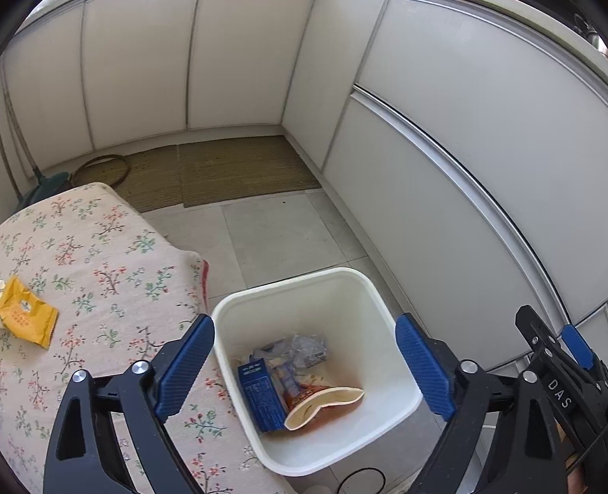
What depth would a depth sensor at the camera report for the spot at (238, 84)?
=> 75.3 centimetres
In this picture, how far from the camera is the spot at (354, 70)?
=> 52.6 centimetres
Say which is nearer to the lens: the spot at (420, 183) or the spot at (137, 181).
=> The spot at (420, 183)
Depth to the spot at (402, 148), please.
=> 48.0 centimetres
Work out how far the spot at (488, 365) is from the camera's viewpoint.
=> 35.4 centimetres
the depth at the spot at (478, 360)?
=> 37.8 centimetres
